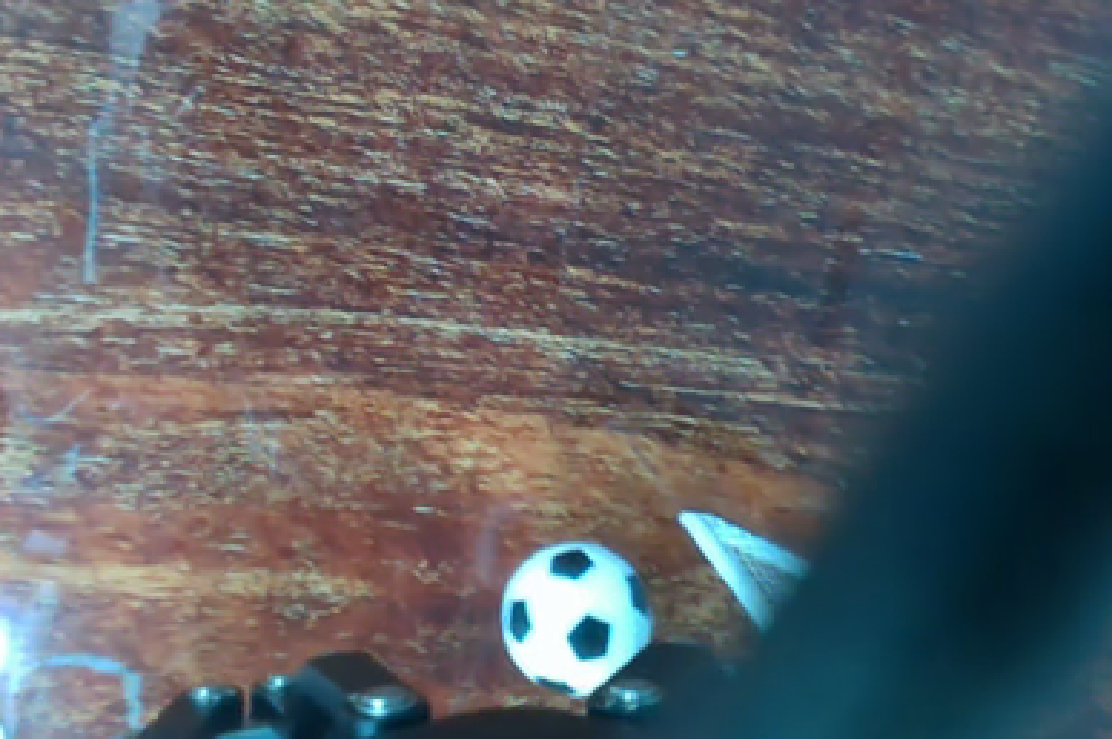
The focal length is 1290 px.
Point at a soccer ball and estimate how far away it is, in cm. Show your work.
Pixel: (571, 608)
Endpoints: (519, 668), (624, 562)
Size in pixels = √((624 - 519)² + (668 - 562)²) = 149 px
Physical size ≈ 3.5 cm
Distance from the camera = focal length · physical size / size in pixels = 1290 · 3.5 / 149 = 30.3 cm
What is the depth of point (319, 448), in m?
0.307
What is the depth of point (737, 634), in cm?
34.1
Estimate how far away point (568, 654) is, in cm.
29.8
